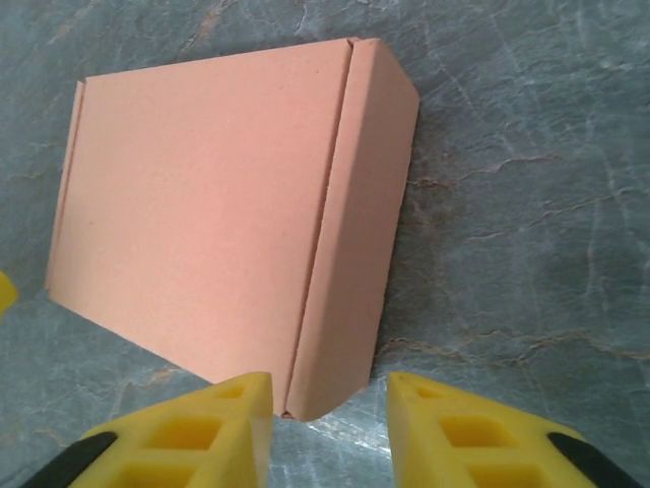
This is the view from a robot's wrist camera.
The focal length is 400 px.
**Question:** how much up/down does the arm need to go, in the gripper frame, to face the paper box at (223, 212) straight on
**Answer:** up by 27 millimetres

**Question:** How should I move, left or right, to get my gripper in line with the paper box at (223, 212)?
**Answer:** left

**Question:** how far is the paper box at (223, 212) in front of gripper along the direction its pointing
**Answer:** 44 millimetres

